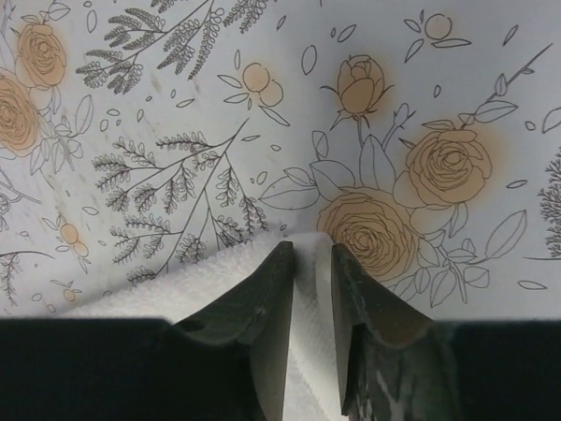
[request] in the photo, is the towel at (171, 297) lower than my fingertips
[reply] yes
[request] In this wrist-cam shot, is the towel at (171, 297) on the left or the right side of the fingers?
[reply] left
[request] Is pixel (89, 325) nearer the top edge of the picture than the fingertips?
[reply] no
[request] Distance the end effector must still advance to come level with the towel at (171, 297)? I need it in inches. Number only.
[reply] 0.3
